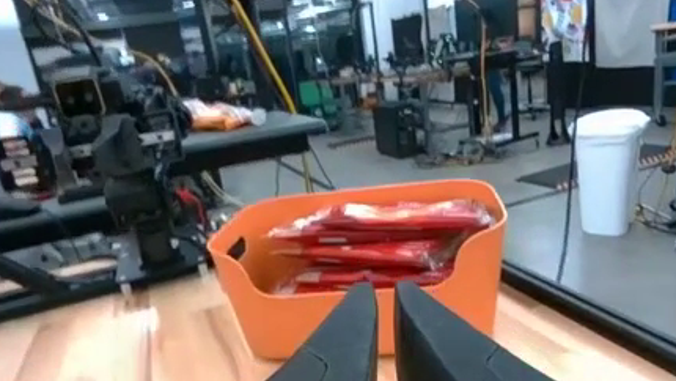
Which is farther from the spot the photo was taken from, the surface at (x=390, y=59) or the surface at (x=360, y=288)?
the surface at (x=390, y=59)
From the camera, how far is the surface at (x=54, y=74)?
about 561 millimetres
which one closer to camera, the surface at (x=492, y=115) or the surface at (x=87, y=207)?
the surface at (x=87, y=207)
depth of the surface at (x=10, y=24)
about 4418 millimetres
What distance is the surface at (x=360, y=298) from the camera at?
about 96 millimetres
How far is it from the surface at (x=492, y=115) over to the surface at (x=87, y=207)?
about 4200 millimetres
